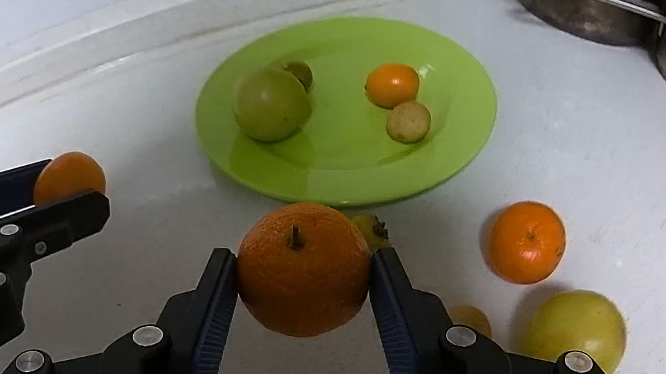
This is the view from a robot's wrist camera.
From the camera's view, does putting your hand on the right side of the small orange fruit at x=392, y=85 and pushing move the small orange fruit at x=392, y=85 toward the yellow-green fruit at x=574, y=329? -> no
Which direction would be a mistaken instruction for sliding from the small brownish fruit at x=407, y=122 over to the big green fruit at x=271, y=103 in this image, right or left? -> right
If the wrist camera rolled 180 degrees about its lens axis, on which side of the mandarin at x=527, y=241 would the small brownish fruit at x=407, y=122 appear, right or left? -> right
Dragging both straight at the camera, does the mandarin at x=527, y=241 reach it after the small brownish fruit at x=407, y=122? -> no
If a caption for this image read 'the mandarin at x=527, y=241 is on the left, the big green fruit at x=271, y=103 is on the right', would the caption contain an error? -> yes
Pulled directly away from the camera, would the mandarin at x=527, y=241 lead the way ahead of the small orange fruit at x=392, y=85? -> no
